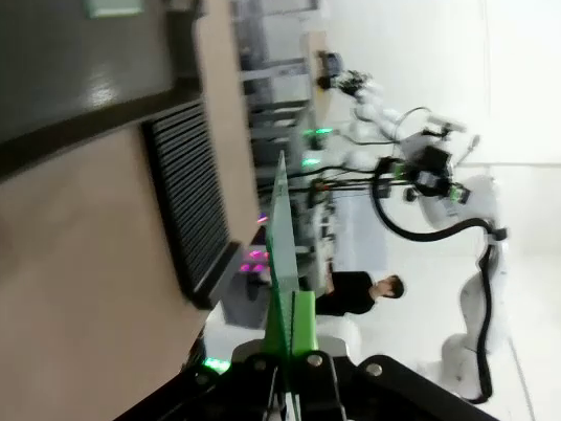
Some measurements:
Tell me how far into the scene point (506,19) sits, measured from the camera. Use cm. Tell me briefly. Maybe 320 centimeters.
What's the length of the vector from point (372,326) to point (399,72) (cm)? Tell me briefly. Best guess: 278 centimeters.
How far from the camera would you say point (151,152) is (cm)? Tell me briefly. 48 centimeters, roughly.
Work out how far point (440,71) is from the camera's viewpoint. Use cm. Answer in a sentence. It's 366 centimeters away.
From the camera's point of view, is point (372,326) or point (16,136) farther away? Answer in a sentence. The farther one is point (372,326).
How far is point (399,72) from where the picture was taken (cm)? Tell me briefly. 378 centimeters or so.
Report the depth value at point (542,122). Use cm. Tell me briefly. 360 centimeters, roughly.
